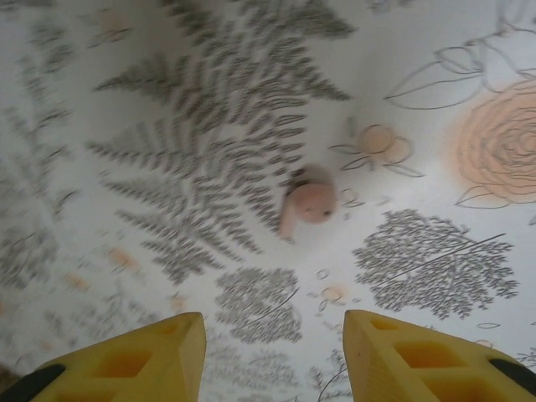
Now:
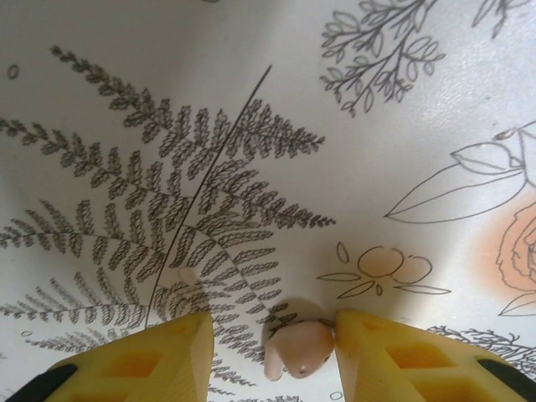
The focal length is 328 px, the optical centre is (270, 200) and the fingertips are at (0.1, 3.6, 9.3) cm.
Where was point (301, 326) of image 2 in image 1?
[314, 186]
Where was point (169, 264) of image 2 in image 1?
[228, 120]
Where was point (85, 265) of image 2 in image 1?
[167, 113]
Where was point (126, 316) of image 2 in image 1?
[182, 166]
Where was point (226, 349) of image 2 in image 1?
[248, 210]
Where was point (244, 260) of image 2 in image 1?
[281, 124]
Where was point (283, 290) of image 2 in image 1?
[303, 155]
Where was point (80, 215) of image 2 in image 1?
[178, 68]
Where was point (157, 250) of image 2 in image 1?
[222, 106]
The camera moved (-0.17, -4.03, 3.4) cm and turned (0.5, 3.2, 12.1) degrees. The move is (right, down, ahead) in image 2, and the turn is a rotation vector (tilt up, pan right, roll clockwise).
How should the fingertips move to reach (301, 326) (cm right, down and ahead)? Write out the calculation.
In image 1: (314, 186)
Lens distortion: small
Without the rotation = (314, 186) rotated by (-0.5, -3.2, -12.1) degrees = (292, 182)
Parallax in y = 182 - 326 = -144 px
Pixels from centre = 182 - 200 = -18 px
Depth = (focal length × move down - pixels from centre × move ahead) / parallax = (328 × (-4.03) - (-18) × 3.4) / (-144) = (-1321.84 - (-61.2)) / (-144) = -1260.64 / (-144) = 8.8 cm
Right of the camera = (x - centre x) × depth / focal length = (301 - 270) × 8.8 / 328 = 0.8 cm
Down from the camera = (y - centre y) × depth / focal length = (326 - 200) × 8.8 / 328 = 3.4 cm
Offset = (right, down, depth) - fingertips = (0.8, 3.4, 8.8) - (0.1, 3.6, 9.3) = (0.7, -0.2, -0.5) cm
Between the fingers? yes
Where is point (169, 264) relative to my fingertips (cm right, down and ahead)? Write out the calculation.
In image 1: (228, 120)
Lens distortion: small
Without the rotation = (228, 120) rotated by (-0.5, -3.2, -12.1) degrees = (194, 135)
Parallax in y = 135 - 264 = -129 px
Pixels from centre = 135 - 200 = -65 px
Depth = (focal length × move down - pixels from centre × move ahead) / parallax = (328 × (-4.03) - (-65) × 3.4) / (-129) = (-1321.84 - (-221)) / (-129) = -1100.84 / (-129) = 8.5 cm
Right of the camera = (x - centre x) × depth / focal length = (169 - 270) × 8.5 / 328 = -2.6 cm
Down from the camera = (y - centre y) × depth / focal length = (264 - 200) × 8.5 / 328 = 1.7 cm
Offset = (right, down, depth) - fingertips = (-2.6, 1.7, 8.5) - (0.1, 3.6, 9.3) = (-2.7, -1.9, -0.8) cm
Between the fingers? no
